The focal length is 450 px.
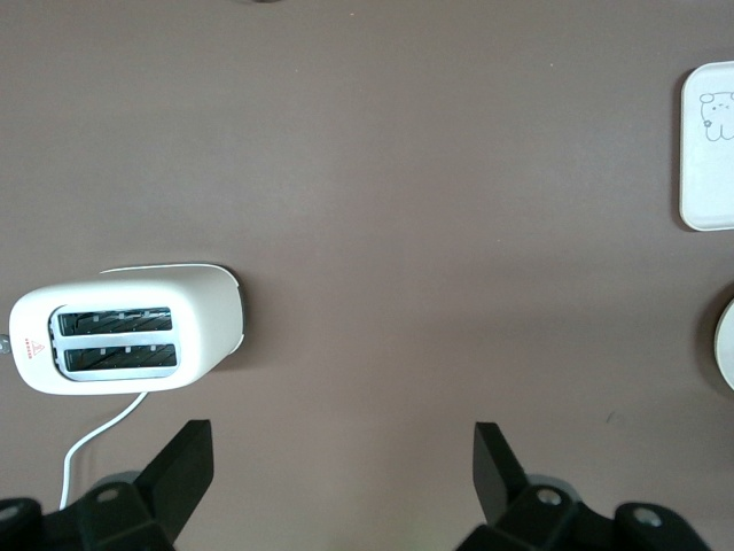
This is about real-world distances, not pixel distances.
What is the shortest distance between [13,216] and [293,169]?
40.9 cm

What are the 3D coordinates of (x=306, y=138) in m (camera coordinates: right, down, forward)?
(-0.088, -0.195, 0.609)

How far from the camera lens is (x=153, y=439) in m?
0.673

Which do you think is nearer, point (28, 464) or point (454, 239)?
point (454, 239)

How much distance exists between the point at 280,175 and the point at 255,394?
12.68 inches

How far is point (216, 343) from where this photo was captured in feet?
1.746

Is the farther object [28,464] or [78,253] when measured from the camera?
[28,464]

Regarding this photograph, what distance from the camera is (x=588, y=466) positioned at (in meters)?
0.667

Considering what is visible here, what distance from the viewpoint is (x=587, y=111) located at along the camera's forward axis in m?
0.598

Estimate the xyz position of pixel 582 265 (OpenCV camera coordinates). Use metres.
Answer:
(0.299, -0.021, 0.626)

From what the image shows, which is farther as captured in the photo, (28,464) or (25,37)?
(28,464)

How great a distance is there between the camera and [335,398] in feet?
2.163

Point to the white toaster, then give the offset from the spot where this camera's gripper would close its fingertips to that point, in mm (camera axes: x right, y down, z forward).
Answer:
[124, 328], offset (-283, -5, 362)

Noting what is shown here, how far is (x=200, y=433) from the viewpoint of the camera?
5.61 inches

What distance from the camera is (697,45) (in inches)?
23.02

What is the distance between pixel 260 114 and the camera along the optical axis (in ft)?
1.987

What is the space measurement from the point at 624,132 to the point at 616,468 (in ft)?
1.613

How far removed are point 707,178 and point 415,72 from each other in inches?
16.60
